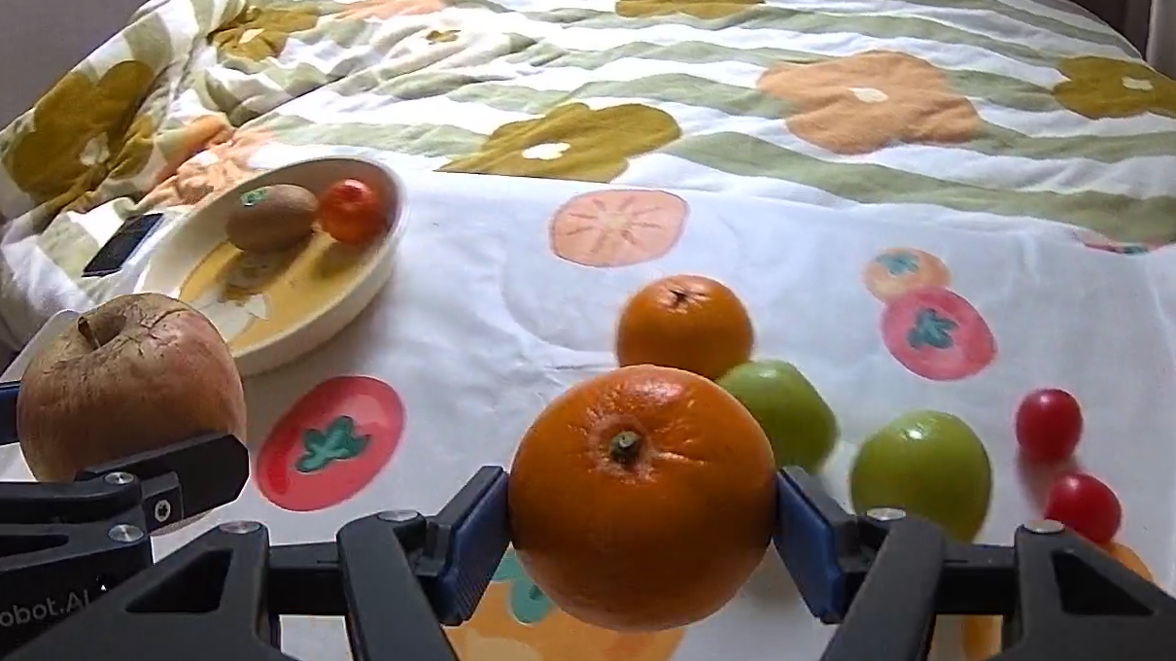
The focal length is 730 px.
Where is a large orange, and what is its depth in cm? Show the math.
Location: (644, 481)
Endpoints: (508, 498), (775, 498)
Apparent size = 775 - 508 = 267 px
True size ≈ 4.7 cm
Depth = focal length · true size / apparent size = 730 · 4.7 / 267 = 12.9 cm
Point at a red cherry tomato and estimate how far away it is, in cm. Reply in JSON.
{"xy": [1050, 419], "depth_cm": 26.1}
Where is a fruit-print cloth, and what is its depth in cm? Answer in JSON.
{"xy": [504, 296], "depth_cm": 38.4}
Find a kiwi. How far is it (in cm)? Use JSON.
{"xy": [272, 218], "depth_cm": 41.5}
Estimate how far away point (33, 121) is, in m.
0.788
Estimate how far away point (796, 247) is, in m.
0.390
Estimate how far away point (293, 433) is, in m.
0.328
